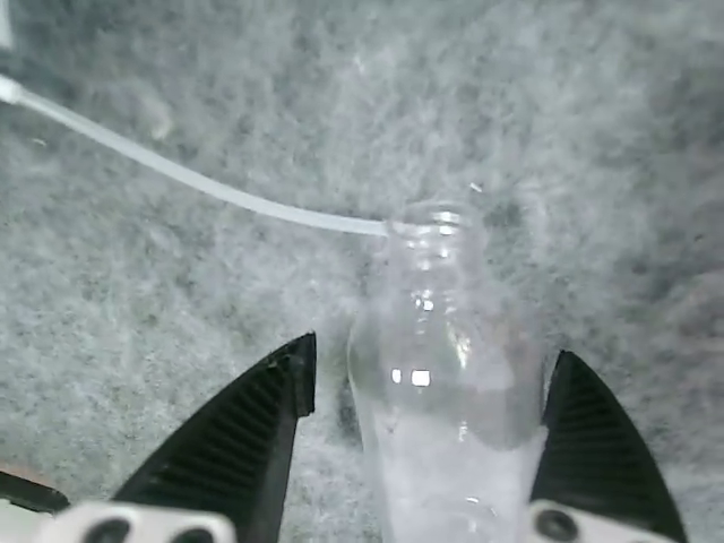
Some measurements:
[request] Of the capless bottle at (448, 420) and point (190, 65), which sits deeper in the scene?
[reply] The capless bottle at (448, 420).
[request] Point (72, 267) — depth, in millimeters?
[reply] Around 134 mm.
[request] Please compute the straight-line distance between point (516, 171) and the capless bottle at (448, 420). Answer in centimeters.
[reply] Around 6.3 cm.
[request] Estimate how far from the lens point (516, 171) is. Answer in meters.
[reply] Around 0.113 m.
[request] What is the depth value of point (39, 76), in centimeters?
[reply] Around 11.1 cm.
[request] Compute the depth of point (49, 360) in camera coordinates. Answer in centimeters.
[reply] Around 15.0 cm.
